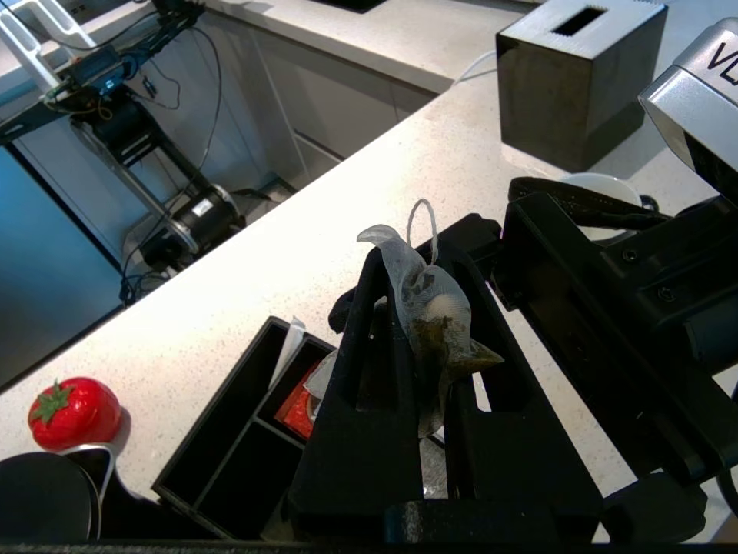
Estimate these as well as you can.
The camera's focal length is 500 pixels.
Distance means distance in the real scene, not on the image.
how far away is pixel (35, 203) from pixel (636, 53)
Best guess: 62.4 inches.
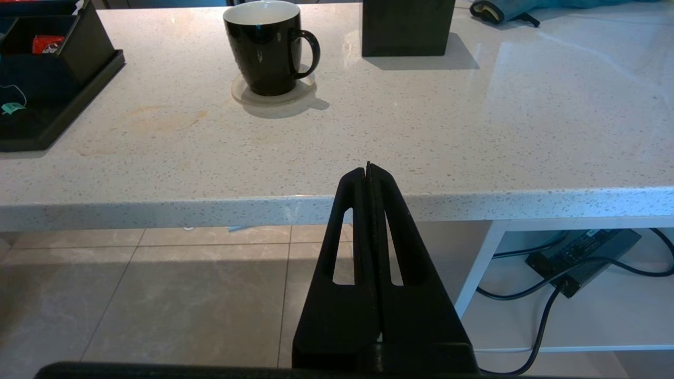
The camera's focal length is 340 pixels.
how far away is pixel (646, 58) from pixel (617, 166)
Best guess: 10.7 inches.
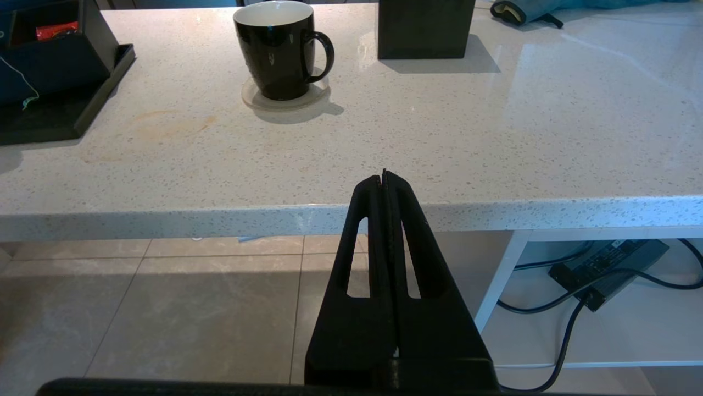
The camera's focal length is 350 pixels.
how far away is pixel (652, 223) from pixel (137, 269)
Best guess: 55.9 inches.
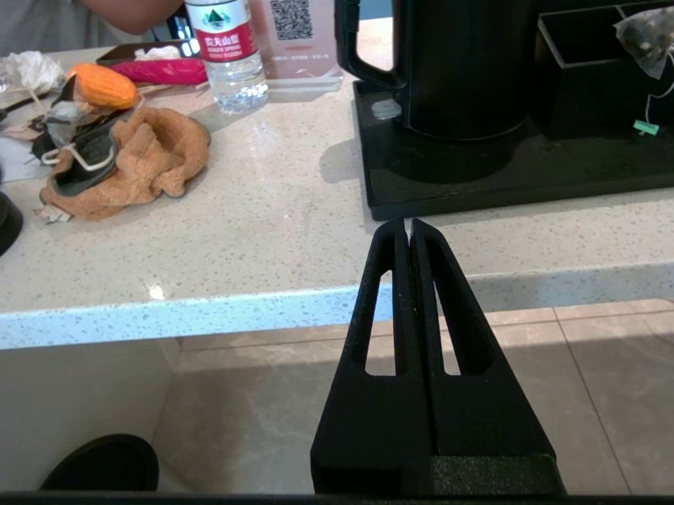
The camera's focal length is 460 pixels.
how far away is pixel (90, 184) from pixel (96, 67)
Best guess: 10.3 inches.
